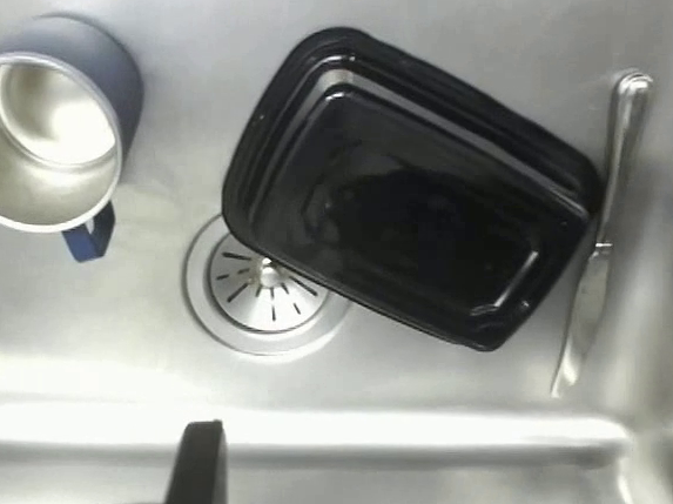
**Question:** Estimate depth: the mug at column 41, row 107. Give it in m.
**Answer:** Roughly 0.508 m.

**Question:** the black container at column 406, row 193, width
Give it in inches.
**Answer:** Somewhere near 5.4 in.

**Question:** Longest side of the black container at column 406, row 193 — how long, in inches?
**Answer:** About 8.0 in.

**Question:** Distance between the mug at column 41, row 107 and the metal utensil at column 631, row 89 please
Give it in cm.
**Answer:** Estimated: 34.4 cm.

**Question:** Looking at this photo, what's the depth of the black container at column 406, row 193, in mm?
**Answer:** Roughly 485 mm.

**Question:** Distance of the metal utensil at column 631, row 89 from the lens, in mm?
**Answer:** I'd say 501 mm.

